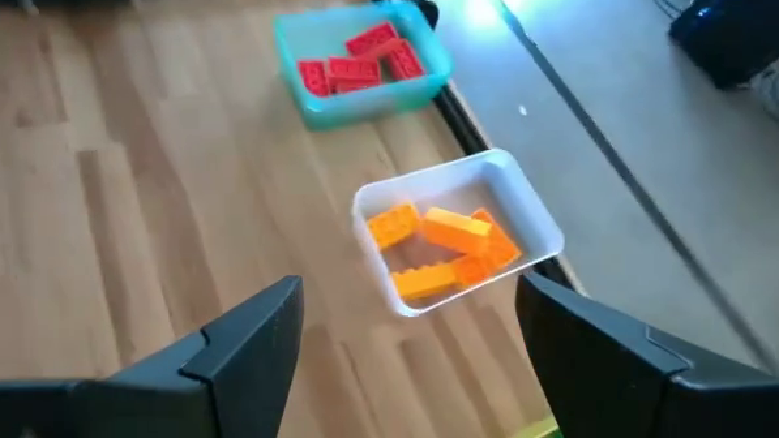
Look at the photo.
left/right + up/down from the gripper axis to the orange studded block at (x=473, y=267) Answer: The gripper should go 8.8 centimetres right and 14.2 centimetres down.
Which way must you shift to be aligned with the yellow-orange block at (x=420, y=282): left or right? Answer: From what I can see, right.
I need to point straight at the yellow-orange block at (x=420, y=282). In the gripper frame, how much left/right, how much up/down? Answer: To line the gripper up with the yellow-orange block at (x=420, y=282) in its own frame, it should move 3.3 centimetres right and 14.4 centimetres down.
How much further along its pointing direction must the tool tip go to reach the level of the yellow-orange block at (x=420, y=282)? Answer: Roughly 26.3 centimetres.
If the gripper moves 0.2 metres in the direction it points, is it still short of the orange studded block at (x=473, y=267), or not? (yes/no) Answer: yes
